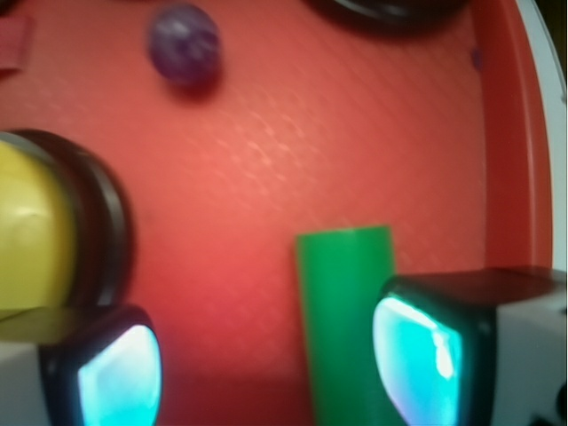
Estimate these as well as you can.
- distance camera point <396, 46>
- roughly 4.7 in
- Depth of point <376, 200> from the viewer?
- roughly 4.4 in
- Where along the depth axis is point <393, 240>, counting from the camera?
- roughly 4.3 in
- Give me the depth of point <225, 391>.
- roughly 3.9 in
